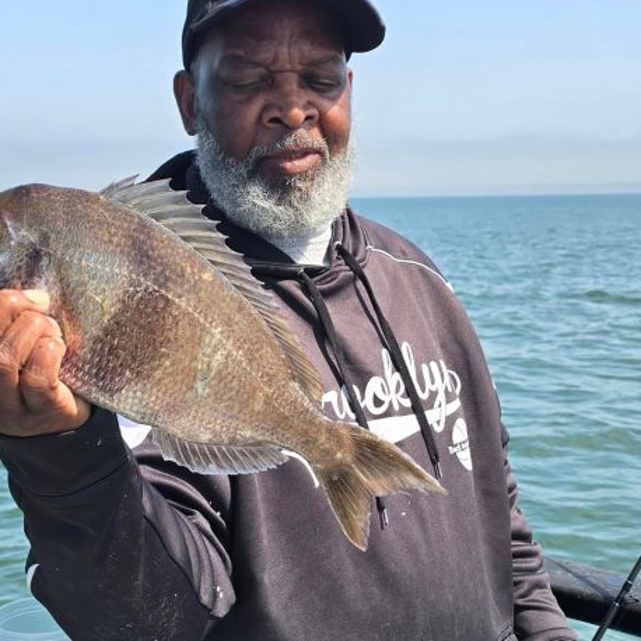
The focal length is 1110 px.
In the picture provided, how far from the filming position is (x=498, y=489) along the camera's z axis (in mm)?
2504

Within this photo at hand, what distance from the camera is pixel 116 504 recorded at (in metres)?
1.72

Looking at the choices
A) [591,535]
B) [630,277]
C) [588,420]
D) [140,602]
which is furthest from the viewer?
[630,277]

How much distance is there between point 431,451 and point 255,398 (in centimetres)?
60

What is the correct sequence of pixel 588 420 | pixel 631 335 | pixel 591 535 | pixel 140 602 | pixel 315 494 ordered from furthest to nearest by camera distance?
pixel 631 335
pixel 588 420
pixel 591 535
pixel 315 494
pixel 140 602

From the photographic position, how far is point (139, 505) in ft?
5.74

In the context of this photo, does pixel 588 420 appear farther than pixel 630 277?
No

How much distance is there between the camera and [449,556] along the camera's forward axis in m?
2.23

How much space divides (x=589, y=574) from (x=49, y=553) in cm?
189

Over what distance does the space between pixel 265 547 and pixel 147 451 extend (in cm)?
28

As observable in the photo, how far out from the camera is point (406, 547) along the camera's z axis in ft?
7.07

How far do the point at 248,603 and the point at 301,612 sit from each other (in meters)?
0.10

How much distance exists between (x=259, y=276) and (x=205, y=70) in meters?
0.51

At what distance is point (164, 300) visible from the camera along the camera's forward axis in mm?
1811

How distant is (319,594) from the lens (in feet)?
6.64

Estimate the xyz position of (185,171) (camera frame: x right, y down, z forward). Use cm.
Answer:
(-31, -34, 256)

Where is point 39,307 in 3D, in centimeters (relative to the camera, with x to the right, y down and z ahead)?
(-42, -2, 167)

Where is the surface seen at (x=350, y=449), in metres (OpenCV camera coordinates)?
(0.05, 0.23, 1.94)

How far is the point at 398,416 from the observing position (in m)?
2.36

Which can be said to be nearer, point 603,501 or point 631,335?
point 603,501

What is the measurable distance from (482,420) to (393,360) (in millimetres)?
297

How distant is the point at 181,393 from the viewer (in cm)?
183

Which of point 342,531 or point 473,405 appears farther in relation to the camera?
point 473,405
